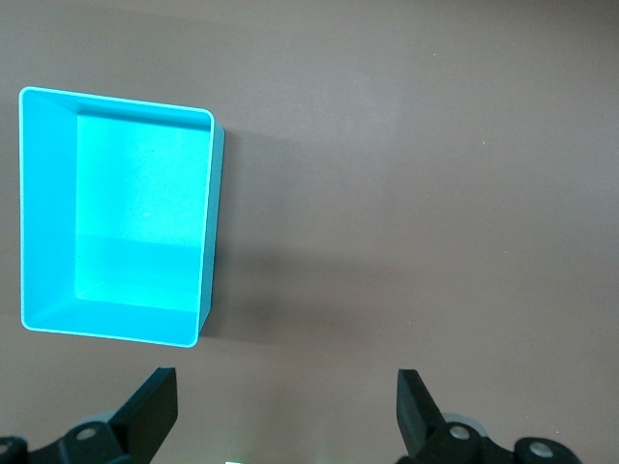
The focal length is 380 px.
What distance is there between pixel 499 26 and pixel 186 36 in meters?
0.449

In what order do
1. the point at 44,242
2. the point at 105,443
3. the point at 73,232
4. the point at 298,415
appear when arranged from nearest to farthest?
the point at 105,443
the point at 44,242
the point at 73,232
the point at 298,415

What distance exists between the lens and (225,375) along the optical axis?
62.8 centimetres

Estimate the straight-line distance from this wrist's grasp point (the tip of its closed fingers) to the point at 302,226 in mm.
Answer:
426

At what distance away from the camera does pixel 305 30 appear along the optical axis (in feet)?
1.742

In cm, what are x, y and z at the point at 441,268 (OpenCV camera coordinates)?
(20.6, 5.1, 59.8)

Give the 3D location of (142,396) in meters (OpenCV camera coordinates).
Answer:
(-0.057, 0.054, 0.125)

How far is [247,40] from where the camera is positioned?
1.748ft

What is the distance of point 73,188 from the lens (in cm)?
55.8

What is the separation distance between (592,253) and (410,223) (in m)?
0.301

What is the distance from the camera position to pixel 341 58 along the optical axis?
1.768 feet

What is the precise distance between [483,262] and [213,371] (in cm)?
47.8

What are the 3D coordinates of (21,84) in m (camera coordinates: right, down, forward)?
(-0.422, -0.220, 0.540)

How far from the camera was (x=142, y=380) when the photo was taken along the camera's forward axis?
629 mm

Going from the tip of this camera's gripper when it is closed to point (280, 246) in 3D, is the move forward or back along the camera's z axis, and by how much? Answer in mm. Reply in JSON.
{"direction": "forward", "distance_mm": 424}

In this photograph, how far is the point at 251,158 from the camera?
0.563m

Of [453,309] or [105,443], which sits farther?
[453,309]

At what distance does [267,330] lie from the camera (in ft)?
2.013

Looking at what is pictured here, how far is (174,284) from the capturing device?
59.4 cm

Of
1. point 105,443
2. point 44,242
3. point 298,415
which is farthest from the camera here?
point 298,415

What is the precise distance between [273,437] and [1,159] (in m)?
0.621

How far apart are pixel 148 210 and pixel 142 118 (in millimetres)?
136

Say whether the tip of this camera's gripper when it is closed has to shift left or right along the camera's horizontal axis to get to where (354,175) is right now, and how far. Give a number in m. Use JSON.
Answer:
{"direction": "right", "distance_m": 0.074}

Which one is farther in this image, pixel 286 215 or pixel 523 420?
pixel 523 420

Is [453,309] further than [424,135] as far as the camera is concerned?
Yes

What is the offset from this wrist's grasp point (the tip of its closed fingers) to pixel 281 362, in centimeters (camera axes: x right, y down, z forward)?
(-4.1, 14.8, 46.0)

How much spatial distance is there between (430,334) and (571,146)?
0.363 m
